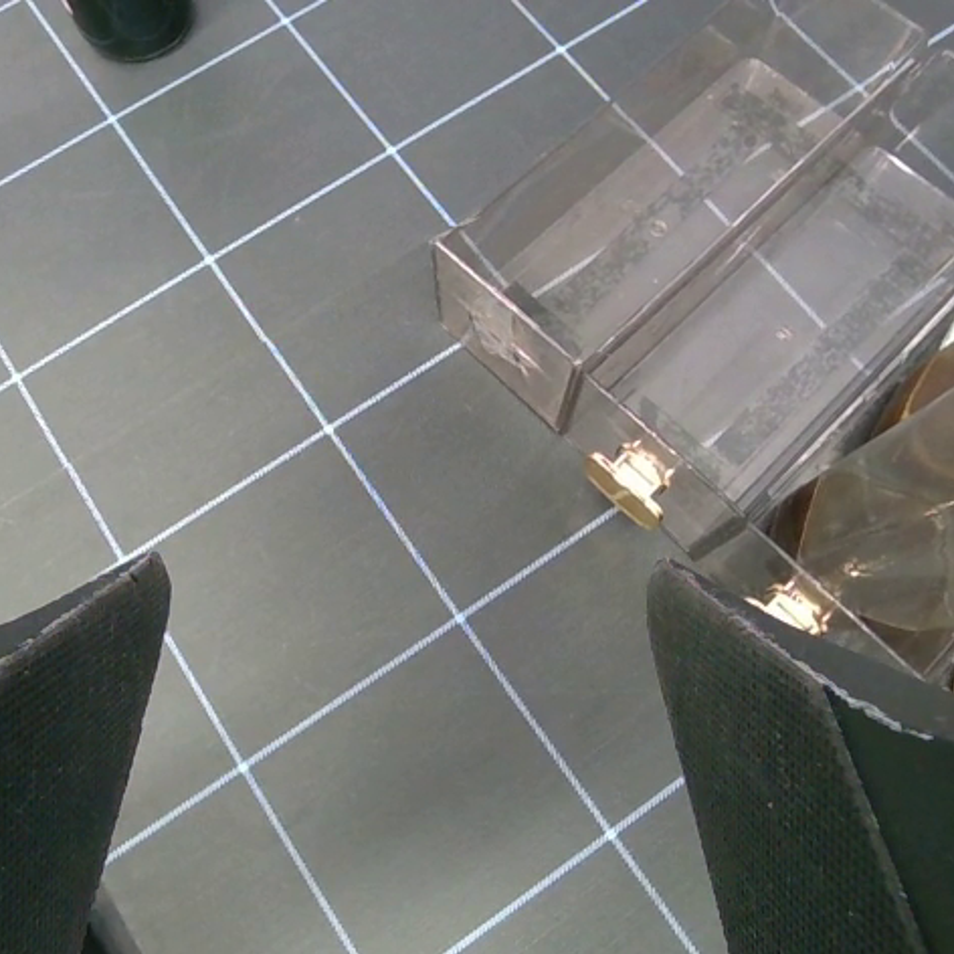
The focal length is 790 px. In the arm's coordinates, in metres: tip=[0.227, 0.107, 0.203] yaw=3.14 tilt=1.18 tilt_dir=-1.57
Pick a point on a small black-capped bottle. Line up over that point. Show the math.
Small black-capped bottle: pixel (136, 41)
Going straight down, the gripper lands at: (422, 667)
Error right in the picture ≈ -0.151 m
Error up in the picture ≈ 0.319 m
Picture right, in the arm's axes = (cos(yaw), sin(yaw)) = (cos(3.14), sin(3.14)) = (-1.000, 0.002)
Picture up, in the arm's axes = (-sin(yaw), cos(yaw)) = (-0.002, -1.000)
Move = error right × picture right + error up × picture up = -0.151 × (-1.000, 0.002) + 0.319 × (-0.002, -1.000) = (0.150, -0.319) m
New position = tip + move = (0.227, 0.107) + (0.150, -0.319) = (0.377, -0.212) m
Distance to move = √(0.150² + (-0.319)²) = 0.353 m
Lined up before moving (within 0.02 m)? 0.353 ≥ 0.02, so no
